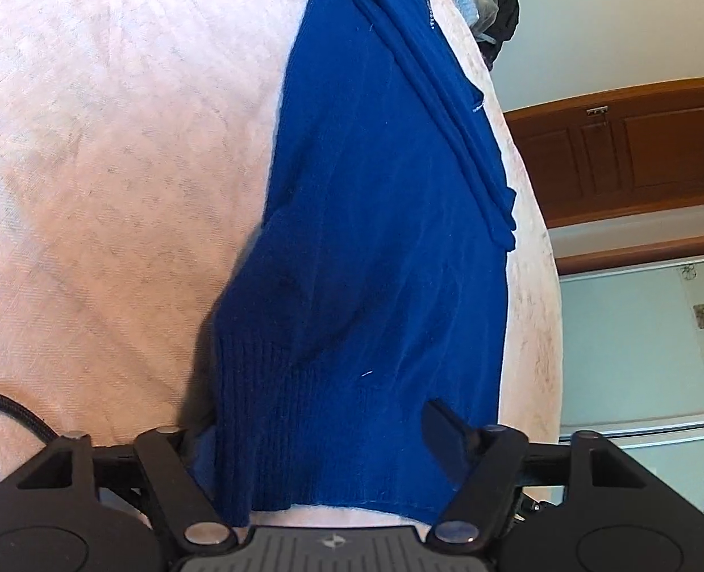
<question>Order the surface at (69, 149) and the surface at (379, 246) by distance to the camera: which is closest? Answer in JSON.</question>
<answer>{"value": "surface at (69, 149)"}</answer>
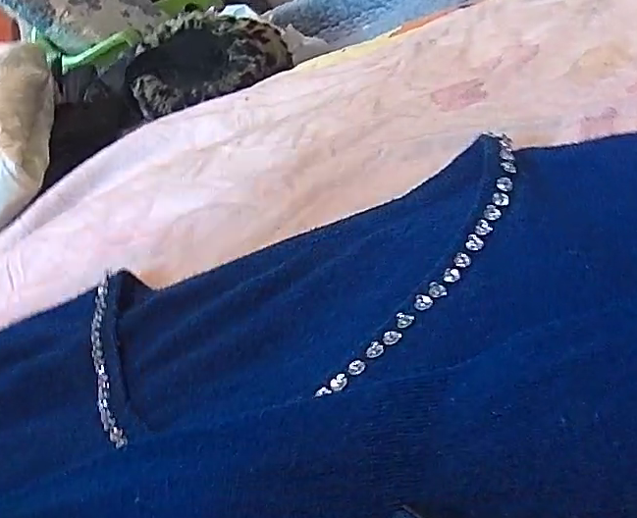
<question>Order the surface at (401, 322) and the surface at (450, 40) by distance to the camera: which is closest? Answer in JSON.</question>
<answer>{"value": "surface at (401, 322)"}</answer>
